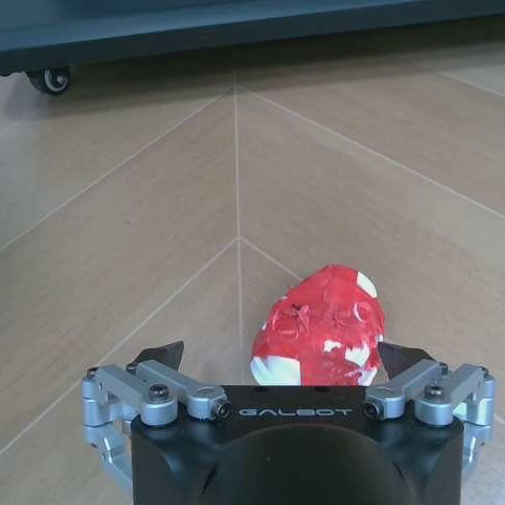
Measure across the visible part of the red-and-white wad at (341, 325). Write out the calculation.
Actual span ≈ 7.0 cm
Edge pixels: (265, 324), (384, 326)
Span in the image = √((384 − 265)² + (326 − 324)²) = 119 px
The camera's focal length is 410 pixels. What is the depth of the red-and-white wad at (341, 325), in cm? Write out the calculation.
Distance from the camera = focal length × actual span ÷ span in the image = 410 × 7.0 ÷ 119 = 24.1 cm
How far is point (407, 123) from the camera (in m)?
0.38
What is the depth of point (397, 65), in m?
0.43
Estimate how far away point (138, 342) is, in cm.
27.4
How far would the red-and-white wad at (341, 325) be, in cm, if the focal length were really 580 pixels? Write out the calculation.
Distance from the camera = focal length × actual span ÷ span in the image = 580 × 7.0 ÷ 119 = 34.1 cm
